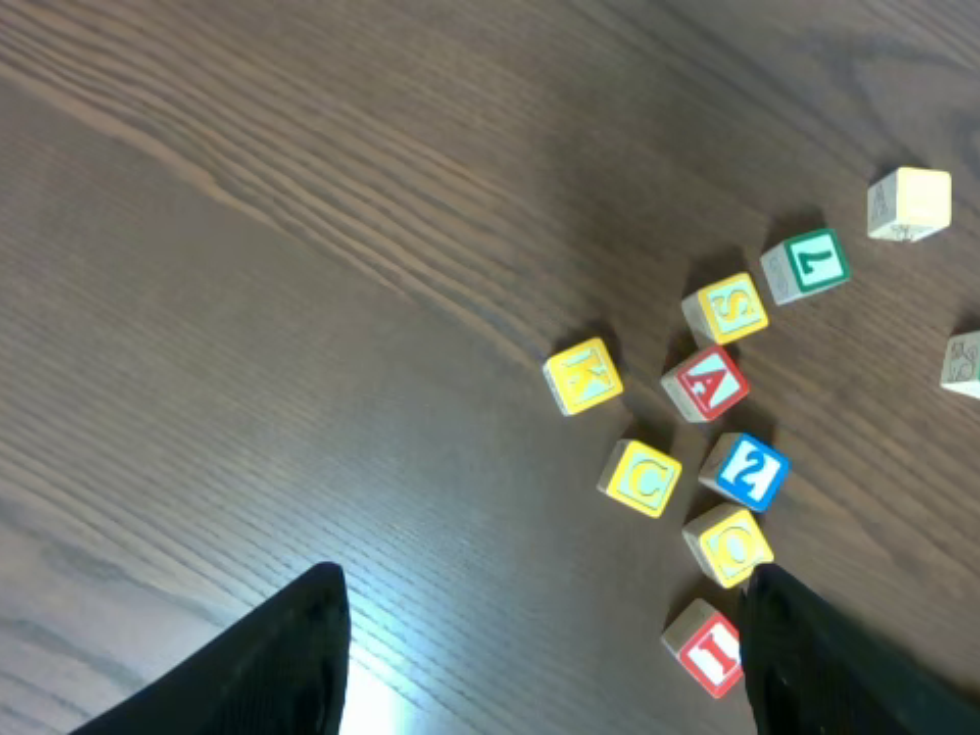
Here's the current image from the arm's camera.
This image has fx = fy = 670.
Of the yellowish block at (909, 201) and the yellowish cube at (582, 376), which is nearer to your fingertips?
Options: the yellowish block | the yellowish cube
the yellowish cube

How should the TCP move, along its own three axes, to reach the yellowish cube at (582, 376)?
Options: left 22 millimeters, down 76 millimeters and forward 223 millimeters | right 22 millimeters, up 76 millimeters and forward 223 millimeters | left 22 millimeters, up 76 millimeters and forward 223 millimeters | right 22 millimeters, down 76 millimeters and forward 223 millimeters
right 22 millimeters, down 76 millimeters and forward 223 millimeters

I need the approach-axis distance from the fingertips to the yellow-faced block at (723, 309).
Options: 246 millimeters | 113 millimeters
246 millimeters

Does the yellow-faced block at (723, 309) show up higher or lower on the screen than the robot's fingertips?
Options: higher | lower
higher

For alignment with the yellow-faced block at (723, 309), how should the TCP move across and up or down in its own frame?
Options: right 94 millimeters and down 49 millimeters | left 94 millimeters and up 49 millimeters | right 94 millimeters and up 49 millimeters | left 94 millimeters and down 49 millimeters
right 94 millimeters and down 49 millimeters

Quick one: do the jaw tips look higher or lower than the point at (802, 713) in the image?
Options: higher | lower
higher

